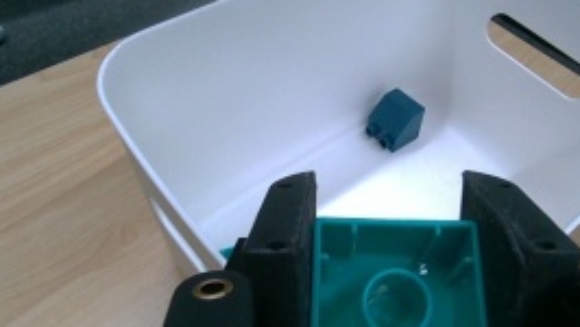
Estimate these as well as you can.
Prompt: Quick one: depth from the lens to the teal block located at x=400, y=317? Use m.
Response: approximately 0.085 metres

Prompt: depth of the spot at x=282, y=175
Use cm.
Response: approximately 34.6 centimetres

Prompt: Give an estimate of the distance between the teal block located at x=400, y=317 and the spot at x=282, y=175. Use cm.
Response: approximately 26.4 centimetres

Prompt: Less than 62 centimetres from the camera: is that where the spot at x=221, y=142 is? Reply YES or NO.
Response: YES

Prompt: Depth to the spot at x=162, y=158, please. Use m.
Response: approximately 0.267 metres

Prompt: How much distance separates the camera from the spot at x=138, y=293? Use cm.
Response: approximately 29.8 centimetres

